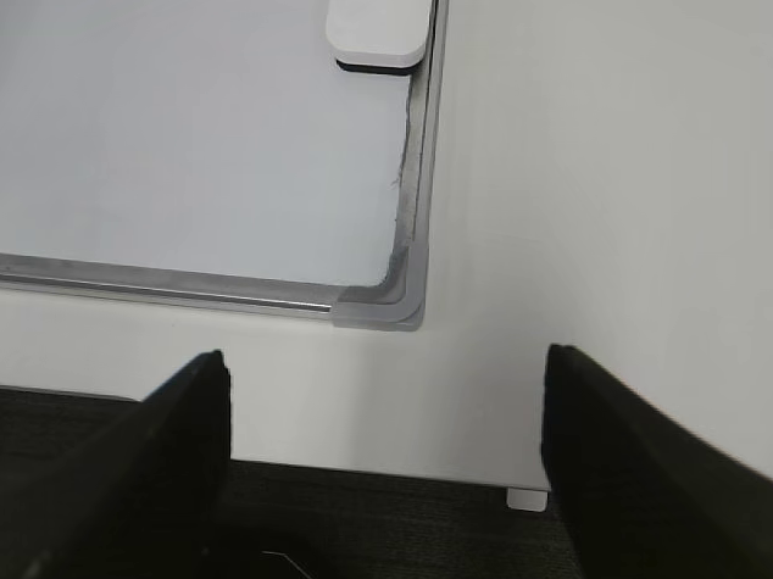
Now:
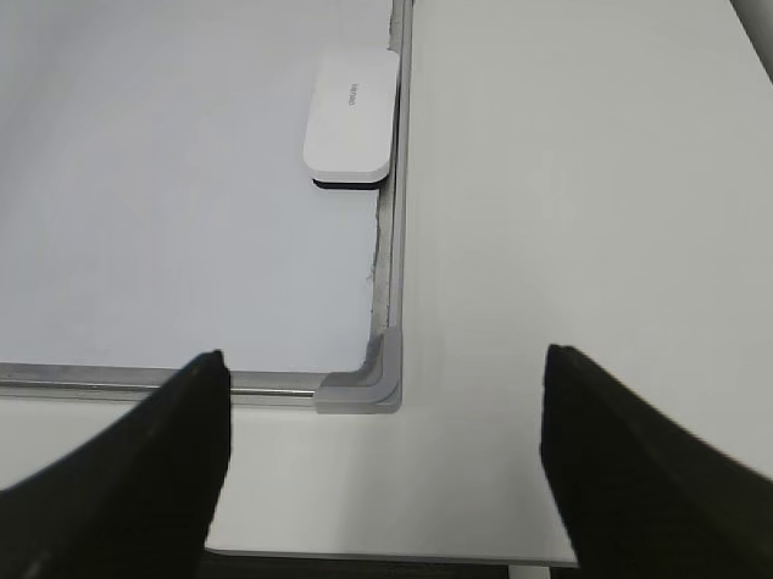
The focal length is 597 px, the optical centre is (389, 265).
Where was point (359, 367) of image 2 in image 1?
[379, 282]
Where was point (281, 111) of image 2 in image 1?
out of view
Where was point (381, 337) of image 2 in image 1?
[405, 250]
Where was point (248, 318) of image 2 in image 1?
[261, 220]
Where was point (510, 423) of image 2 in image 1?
[538, 351]
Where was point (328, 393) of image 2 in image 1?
[346, 309]
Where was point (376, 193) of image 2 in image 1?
[407, 80]
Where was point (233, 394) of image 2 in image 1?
[245, 303]
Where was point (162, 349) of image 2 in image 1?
[170, 248]
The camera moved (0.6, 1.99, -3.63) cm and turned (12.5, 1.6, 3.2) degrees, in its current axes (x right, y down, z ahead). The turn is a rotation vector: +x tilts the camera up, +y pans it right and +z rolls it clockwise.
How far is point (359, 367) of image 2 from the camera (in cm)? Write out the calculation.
Match in image 1: (379, 282)
Lens distortion: small
Without the rotation = (379, 282) rotated by (-12.5, -1.6, -3.2) degrees = (366, 416)
Parallax in y = 416 - 367 = 49 px
Pixels from centre = 416 - 265 = 151 px
Depth = (focal length · move down - pixels from centre · move ahead) / parallax = (597 · 1.99 - 151 · (-3.63)) / 49 = (1188.03 - (-548.13)) / 49 = 1736.16 / 49 = 35.4 cm
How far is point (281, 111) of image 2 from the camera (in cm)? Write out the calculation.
Match in image 1: out of view, so can't triangulate
Depth ≈ 48.6 cm
